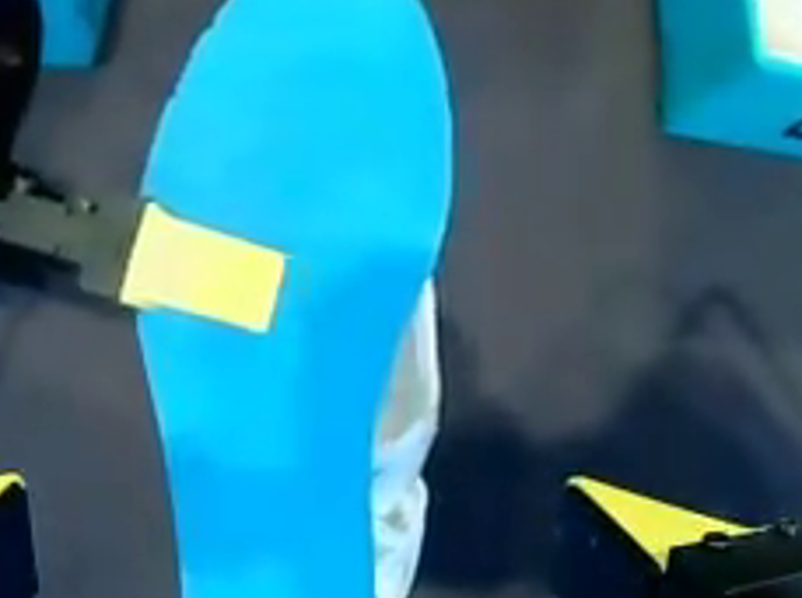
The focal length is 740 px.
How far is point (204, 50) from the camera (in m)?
0.22
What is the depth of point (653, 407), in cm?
44.9
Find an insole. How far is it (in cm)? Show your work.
Position in the image: (306, 117)
Opposite edges: (140, 317), (389, 359)
Size in the image = sqrt((389 - 140)**2 + (359 - 317)**2) = 253 px
True size ~ 7.0 cm
Depth = focal length * true size / size in the image = 740 * 7.0 / 253 = 20.5 cm
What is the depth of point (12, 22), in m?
0.23
